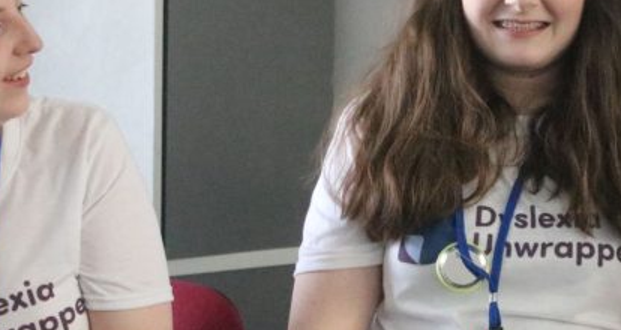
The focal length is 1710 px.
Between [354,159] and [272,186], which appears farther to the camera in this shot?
[272,186]

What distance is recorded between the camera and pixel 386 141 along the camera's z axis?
220cm

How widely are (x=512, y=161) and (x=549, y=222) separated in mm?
103

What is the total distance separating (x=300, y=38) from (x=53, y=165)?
1.27m

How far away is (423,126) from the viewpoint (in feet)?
7.13

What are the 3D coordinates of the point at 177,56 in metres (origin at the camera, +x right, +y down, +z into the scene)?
(-0.23, -0.19, 3.05)

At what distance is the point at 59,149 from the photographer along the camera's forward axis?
2181 mm

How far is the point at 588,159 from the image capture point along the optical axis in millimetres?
2108

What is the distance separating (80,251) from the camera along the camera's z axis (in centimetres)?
214

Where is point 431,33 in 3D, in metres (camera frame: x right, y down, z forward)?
(0.16, -0.17, 2.24)

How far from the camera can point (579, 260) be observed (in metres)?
2.11

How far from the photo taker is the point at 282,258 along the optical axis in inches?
131

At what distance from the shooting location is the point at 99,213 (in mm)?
2145

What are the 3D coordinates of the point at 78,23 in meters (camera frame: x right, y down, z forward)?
(-0.41, -0.25, 3.08)

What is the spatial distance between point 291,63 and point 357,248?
1194 mm

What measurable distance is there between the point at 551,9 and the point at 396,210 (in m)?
0.32

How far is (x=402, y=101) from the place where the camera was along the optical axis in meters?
2.23

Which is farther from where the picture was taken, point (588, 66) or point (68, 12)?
point (68, 12)

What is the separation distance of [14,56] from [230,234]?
3.69 feet

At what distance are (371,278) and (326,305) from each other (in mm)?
70

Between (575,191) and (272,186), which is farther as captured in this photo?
(272,186)
